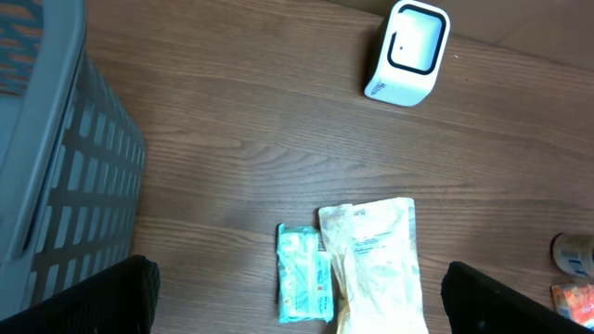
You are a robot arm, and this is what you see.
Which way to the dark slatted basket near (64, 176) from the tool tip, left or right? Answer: left
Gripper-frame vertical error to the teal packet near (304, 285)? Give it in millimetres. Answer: down by 239 millimetres
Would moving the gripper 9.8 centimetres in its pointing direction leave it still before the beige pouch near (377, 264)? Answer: yes
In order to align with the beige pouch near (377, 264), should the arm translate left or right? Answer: right
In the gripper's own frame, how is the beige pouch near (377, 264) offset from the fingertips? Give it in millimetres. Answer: right by 107 millimetres, down by 226 millimetres, forward by 239 millimetres
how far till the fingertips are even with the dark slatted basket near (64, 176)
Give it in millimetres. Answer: 87 millimetres
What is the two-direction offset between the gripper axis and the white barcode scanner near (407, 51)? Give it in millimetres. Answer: right by 152 millimetres, up by 34 millimetres
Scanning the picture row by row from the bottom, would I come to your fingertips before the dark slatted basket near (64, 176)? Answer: yes
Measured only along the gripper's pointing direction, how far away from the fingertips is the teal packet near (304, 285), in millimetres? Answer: 215 millimetres
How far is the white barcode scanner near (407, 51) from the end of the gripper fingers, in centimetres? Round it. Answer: 41 centimetres
